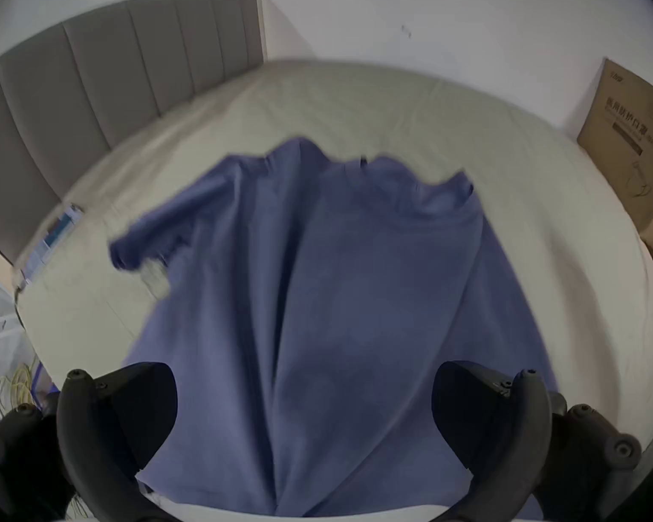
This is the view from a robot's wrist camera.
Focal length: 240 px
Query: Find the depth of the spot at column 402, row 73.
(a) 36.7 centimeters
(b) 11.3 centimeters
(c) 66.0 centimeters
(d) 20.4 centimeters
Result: (c)
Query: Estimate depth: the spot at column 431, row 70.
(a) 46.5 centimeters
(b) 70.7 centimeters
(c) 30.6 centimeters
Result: (b)
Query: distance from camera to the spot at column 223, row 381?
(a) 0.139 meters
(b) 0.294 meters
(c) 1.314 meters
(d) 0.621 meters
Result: (a)
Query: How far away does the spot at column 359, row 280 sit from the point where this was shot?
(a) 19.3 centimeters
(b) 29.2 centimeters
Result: (a)
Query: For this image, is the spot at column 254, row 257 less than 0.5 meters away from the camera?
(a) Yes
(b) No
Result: (a)
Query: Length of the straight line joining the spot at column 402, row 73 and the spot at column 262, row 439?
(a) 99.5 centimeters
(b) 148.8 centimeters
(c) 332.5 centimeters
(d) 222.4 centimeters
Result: (a)
